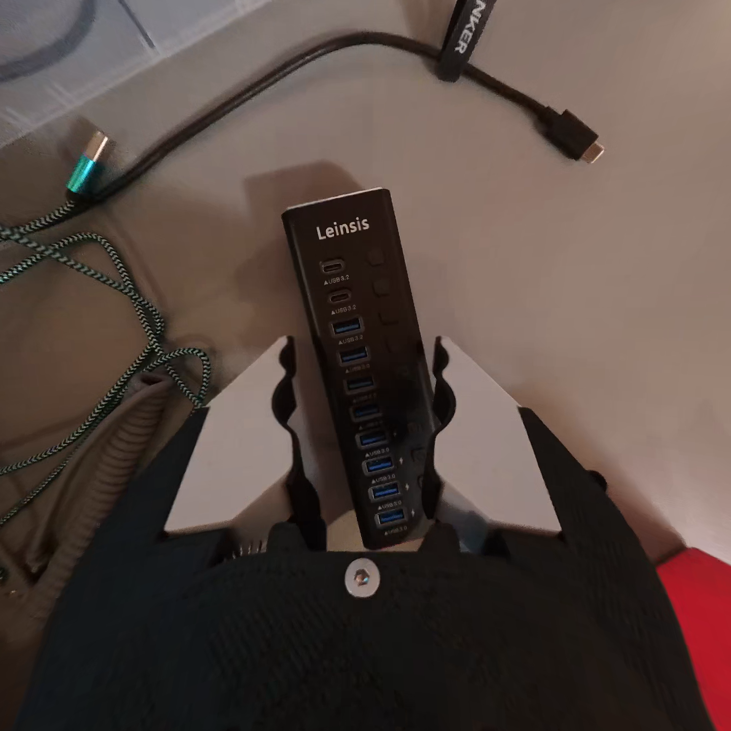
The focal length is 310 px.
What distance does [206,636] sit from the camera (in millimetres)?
44

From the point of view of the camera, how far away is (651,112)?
0.161 m

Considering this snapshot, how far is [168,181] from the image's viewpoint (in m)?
0.153

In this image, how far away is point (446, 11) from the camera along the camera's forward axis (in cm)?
15.2

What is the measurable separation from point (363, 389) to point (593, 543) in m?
0.098

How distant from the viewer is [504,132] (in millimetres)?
159

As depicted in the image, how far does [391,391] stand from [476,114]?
14.9cm

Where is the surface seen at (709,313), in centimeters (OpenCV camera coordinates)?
(19.4, -2.9, 17.3)

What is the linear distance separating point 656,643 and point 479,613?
0.088 feet

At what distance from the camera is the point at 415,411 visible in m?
0.145

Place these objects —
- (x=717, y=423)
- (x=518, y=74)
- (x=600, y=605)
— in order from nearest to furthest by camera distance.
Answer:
(x=600, y=605)
(x=518, y=74)
(x=717, y=423)

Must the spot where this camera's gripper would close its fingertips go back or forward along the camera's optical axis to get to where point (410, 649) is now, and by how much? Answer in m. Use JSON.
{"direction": "back", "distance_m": 0.111}

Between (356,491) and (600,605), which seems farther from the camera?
(356,491)

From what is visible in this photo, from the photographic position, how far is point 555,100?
159 millimetres

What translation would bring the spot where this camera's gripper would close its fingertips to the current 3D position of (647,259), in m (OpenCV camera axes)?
(0.155, -0.045, 0.015)

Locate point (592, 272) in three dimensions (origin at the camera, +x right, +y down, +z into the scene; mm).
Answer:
(124, -51, 168)

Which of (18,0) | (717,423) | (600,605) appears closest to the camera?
(600,605)

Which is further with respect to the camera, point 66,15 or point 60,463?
point 60,463

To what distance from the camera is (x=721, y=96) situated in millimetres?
162

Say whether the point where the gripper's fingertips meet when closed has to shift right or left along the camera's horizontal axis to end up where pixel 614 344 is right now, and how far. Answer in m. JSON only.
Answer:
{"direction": "right", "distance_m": 0.140}

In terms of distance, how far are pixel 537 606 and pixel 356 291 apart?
0.393 ft

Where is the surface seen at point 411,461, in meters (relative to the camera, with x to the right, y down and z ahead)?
(0.022, 0.046, 0.147)

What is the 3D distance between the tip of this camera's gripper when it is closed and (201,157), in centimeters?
12.1

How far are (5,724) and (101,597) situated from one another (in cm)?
26.0

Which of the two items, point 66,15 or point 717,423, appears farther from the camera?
point 717,423

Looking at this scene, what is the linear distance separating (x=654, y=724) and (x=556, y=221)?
7.41 inches

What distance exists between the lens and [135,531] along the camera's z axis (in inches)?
2.39
